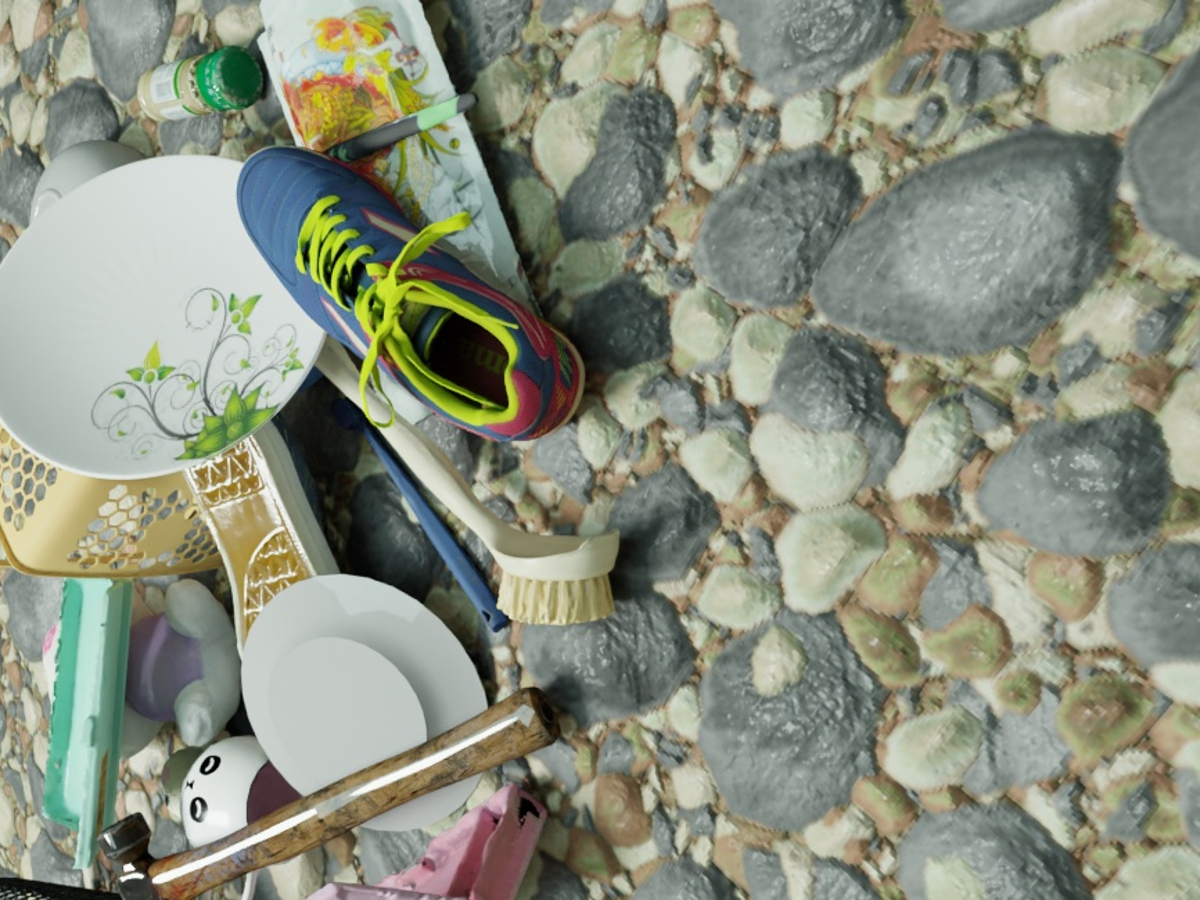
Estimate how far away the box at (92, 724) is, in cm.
88.9
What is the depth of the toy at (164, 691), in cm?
96.2
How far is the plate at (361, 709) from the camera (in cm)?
78.1
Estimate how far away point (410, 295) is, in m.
0.635
